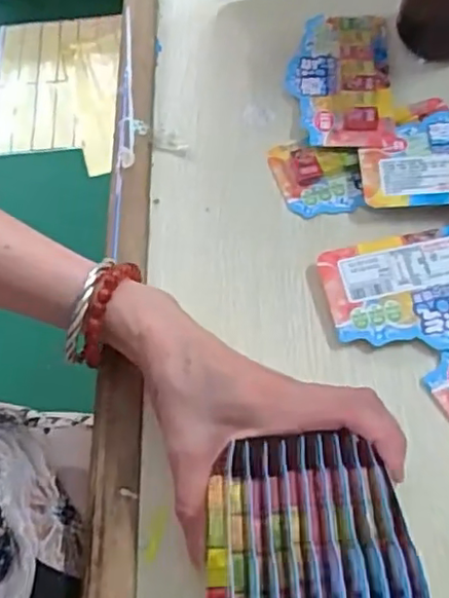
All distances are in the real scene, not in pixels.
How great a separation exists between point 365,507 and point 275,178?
23.2cm

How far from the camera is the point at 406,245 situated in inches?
16.39

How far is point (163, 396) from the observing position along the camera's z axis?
0.343 meters

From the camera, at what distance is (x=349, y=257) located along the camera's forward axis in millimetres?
415

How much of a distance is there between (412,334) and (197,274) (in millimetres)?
143

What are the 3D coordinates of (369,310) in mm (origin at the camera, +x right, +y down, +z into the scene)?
(92, 7, 403)

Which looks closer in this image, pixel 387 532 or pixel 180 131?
pixel 387 532

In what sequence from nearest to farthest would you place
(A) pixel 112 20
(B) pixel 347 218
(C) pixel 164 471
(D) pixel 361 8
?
(C) pixel 164 471 < (B) pixel 347 218 < (D) pixel 361 8 < (A) pixel 112 20

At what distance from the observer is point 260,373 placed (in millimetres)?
352

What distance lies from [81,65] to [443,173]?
3.532 feet

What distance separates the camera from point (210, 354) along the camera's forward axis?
0.350 meters

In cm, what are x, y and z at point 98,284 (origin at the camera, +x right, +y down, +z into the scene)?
(-6.7, -0.9, 35.2)

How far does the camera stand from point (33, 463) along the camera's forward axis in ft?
1.338

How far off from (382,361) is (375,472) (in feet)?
0.320

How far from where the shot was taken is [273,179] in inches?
17.77

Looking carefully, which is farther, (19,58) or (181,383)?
(19,58)

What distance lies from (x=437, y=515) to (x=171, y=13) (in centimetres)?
43.8

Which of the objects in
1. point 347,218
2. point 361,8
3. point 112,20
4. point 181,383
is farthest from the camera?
point 112,20

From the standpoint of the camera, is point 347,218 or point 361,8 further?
point 361,8

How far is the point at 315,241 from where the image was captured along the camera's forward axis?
43.3cm

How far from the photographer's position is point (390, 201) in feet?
1.400

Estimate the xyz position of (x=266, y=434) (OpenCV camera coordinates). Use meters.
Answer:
(0.022, 0.067, 0.332)

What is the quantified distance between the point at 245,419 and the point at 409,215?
18.7cm
